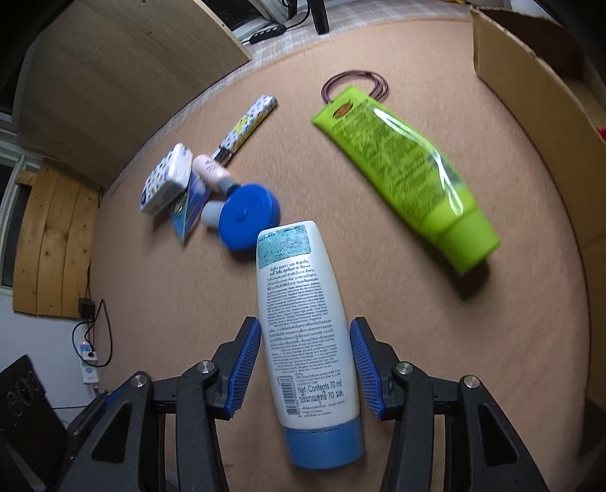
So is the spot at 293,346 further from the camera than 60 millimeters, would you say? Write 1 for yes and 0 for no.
1
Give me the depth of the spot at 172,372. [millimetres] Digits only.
201
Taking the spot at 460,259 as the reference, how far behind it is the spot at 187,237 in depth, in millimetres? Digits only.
123
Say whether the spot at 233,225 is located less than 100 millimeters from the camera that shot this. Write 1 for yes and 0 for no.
0
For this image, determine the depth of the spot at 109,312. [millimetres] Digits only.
323
